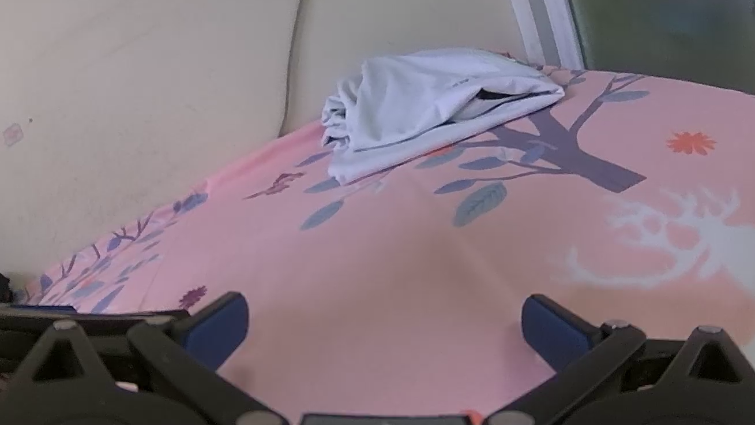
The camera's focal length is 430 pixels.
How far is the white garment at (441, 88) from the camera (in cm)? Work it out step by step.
Real span ≈ 22.0 cm
Opposite edges: (324, 134), (514, 61)
Apparent span = √((514 − 324)² + (134 − 61)²) = 204 px
Distance from the camera = focal length × real span ÷ apparent span = 430 × 22.0 ÷ 204 = 46.4 cm
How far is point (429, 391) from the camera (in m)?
0.155
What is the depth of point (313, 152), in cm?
54.9
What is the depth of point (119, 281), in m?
0.386
